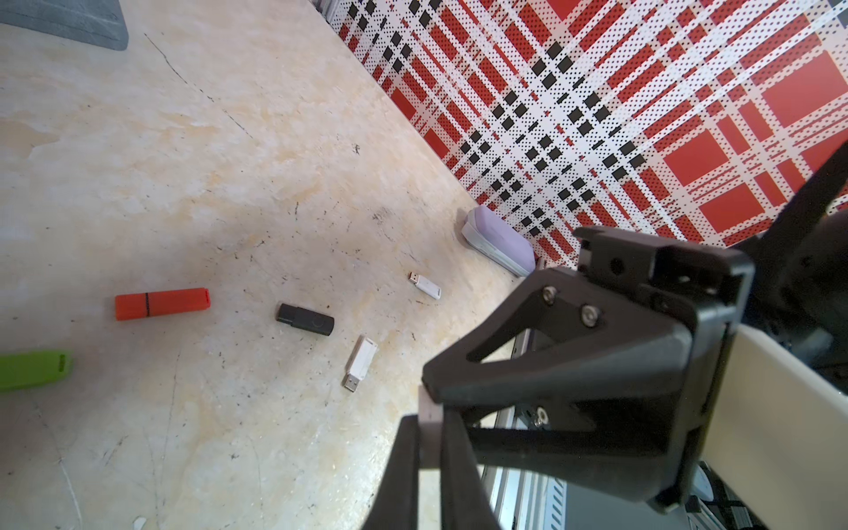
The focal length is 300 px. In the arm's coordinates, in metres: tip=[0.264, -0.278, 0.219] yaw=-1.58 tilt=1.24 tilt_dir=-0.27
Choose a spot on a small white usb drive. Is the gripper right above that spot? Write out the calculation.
Small white usb drive: at (416, 278)
Going straight down, the gripper lands at: (261, 484)
Offset right in the picture ≈ 0.128 m
Offset up in the picture ≈ 0.230 m
Picture right, in the arm's axes = (cos(yaw), sin(yaw)) = (cos(-1.58), sin(-1.58)) = (-0.009, -1.000)
Picture up, in the arm's axes = (-sin(yaw), cos(yaw)) = (1.000, -0.009)
Move = offset right × picture right + offset up × picture up = 0.128 × (-0.009, -1.000) + 0.230 × (1.000, -0.009) = (0.229, -0.130) m
Target = tip + move = (0.264, -0.278) + (0.229, -0.130) = (0.493, -0.408) m
Distance to move = √(0.229² + (-0.130)²) = 0.263 m
Lined up (within 0.02 m)? 0.263 ≥ 0.02, so no
